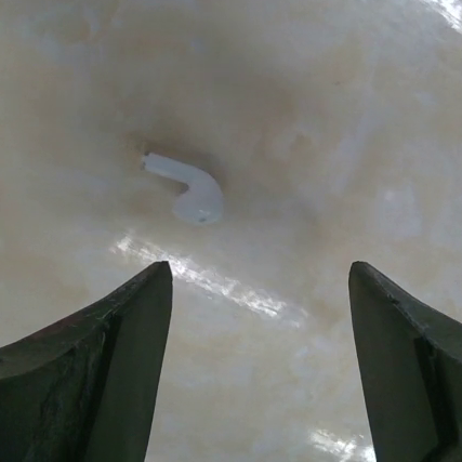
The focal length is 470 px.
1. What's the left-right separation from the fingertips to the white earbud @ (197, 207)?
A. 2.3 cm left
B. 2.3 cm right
A
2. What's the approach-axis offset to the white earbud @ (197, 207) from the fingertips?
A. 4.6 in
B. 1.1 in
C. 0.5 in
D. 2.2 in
B
